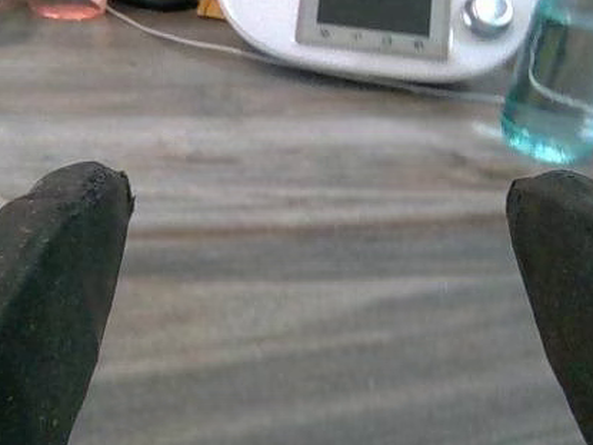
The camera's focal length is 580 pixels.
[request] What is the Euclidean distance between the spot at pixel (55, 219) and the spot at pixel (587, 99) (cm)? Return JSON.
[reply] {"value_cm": 39}
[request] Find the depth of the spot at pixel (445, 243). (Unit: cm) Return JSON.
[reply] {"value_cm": 30}
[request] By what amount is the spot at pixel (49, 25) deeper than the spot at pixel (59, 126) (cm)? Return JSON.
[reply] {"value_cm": 15}
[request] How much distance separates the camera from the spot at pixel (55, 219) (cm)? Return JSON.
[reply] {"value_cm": 7}
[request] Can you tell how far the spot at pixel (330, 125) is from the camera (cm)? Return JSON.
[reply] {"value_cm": 40}
